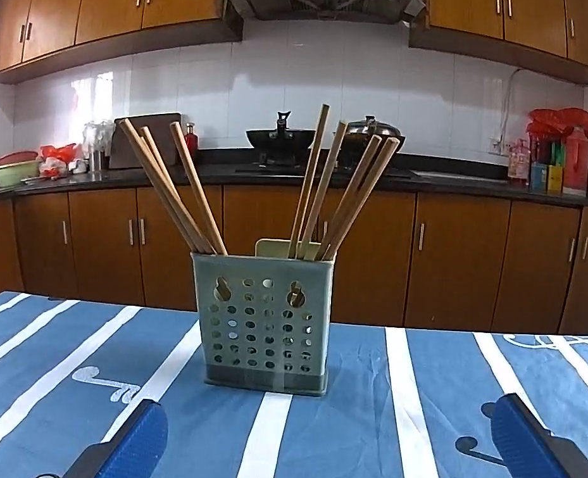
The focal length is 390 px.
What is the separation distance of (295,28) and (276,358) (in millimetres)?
1974

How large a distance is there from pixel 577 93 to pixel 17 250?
324.7cm

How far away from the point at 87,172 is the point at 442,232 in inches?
75.06

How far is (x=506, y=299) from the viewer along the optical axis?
5.002 feet

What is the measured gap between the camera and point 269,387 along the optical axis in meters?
0.380

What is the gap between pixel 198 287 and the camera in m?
0.364

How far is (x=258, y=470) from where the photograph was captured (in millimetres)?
270

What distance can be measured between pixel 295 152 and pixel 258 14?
2.729ft

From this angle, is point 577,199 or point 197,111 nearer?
point 577,199

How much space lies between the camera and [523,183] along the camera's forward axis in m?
1.831

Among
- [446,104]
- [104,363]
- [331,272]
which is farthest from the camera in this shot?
[446,104]

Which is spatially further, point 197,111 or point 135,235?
point 197,111

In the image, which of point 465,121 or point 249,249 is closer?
point 249,249

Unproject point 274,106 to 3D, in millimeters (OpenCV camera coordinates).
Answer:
(-112, -701, 1989)

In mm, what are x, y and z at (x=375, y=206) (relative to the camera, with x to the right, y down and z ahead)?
(311, -131, 1495)

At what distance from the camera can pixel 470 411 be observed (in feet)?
1.108

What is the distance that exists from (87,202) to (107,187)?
131mm

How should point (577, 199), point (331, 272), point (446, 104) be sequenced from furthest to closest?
point (446, 104), point (577, 199), point (331, 272)

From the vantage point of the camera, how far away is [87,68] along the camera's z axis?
201.9 centimetres

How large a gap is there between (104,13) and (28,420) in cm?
198.4

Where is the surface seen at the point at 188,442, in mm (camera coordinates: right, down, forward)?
(-95, 172, 297)

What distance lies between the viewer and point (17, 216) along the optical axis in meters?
1.626

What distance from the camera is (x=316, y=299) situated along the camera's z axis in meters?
0.350
